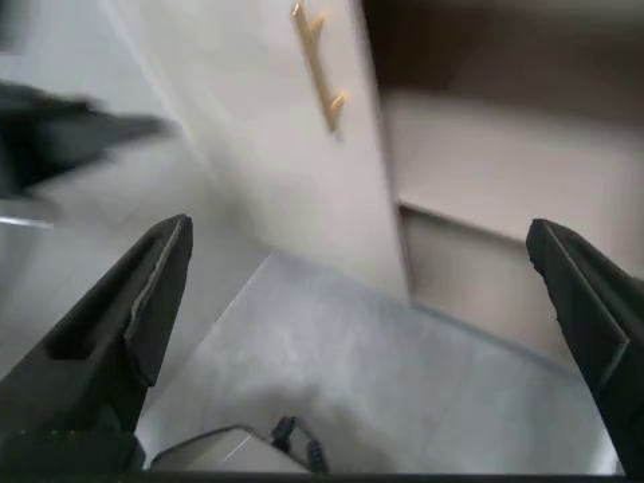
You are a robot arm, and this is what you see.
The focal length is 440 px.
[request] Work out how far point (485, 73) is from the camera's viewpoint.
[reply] 75.4 cm
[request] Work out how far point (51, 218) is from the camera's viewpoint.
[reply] 69.3 cm
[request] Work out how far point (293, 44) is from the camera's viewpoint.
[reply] 46.2 cm
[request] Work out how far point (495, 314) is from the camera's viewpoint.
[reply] 78.5 cm
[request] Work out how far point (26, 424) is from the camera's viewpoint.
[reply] 6.5 cm
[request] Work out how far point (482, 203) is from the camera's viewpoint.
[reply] 59.4 cm
